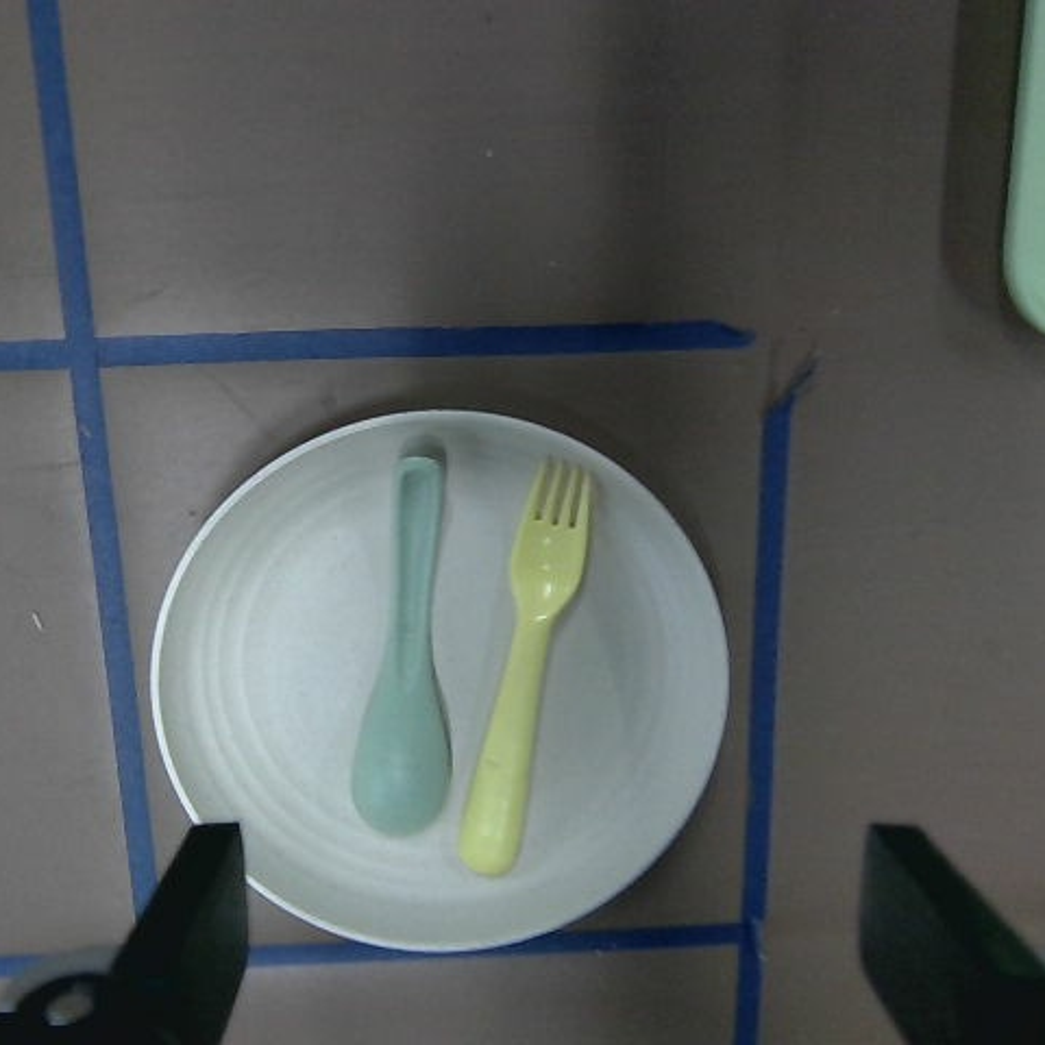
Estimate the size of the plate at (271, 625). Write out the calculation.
True span ≈ 20.7 cm
Opposite edges: (153, 681), (726, 681)
Span in pixels = 726 − 153 = 573 px
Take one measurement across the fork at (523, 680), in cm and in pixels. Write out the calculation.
True span ≈ 16.0 cm
Opposite edges: (485, 874), (567, 464)
Span in pixels = √((567 − 485)² + (874 − 464)²) = 418 px
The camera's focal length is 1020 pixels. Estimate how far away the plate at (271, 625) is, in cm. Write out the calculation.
Depth = focal length × true span / span in pixels = 1020 × 20.7 / 573 = 36.8 cm
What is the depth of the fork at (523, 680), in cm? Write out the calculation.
Depth = focal length × true span / span in pixels = 1020 × 16.0 / 418 = 39.0 cm
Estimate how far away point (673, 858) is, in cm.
40.6
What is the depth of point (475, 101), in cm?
33.0
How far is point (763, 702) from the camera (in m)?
0.390
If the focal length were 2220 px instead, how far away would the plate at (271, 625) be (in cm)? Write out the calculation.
Depth = focal length × true span / span in pixels = 2220 × 20.7 / 573 = 80.2 cm
